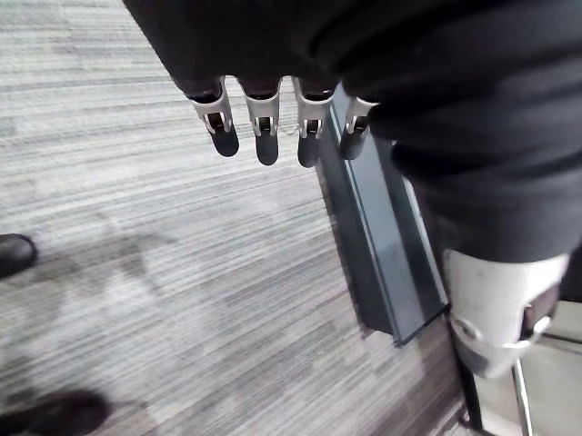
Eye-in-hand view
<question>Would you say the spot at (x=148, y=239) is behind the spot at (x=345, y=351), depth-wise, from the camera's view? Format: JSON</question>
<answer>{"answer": false}</answer>
